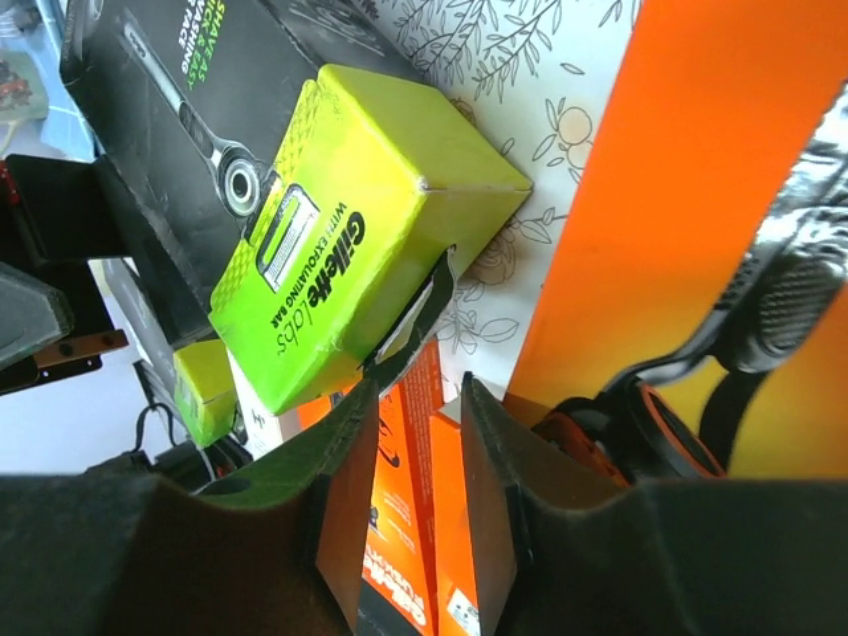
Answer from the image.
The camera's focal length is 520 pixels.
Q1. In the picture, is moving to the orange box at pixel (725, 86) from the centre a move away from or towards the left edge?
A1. away from

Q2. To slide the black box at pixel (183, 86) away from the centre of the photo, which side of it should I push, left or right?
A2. right

